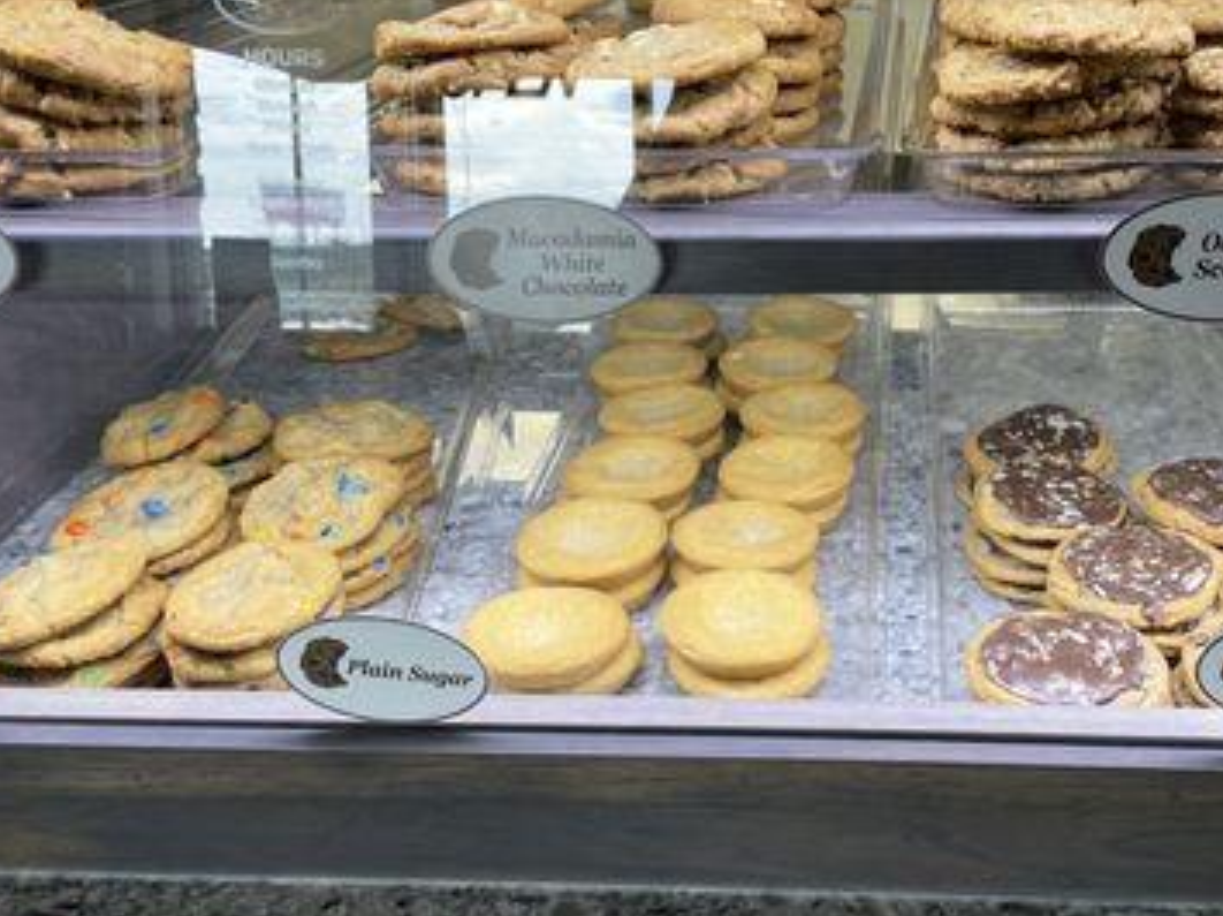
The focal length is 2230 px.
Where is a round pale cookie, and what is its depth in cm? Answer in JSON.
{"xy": [1065, 661], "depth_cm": 98.8}
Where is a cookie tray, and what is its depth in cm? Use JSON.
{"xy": [1159, 171], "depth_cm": 78.6}
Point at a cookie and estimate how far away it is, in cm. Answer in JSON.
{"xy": [84, 50], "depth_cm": 83.0}
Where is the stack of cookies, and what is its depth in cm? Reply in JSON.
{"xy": [1048, 74], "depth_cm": 83.4}
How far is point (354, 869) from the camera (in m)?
0.867
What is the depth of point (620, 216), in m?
0.776
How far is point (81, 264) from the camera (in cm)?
79.6
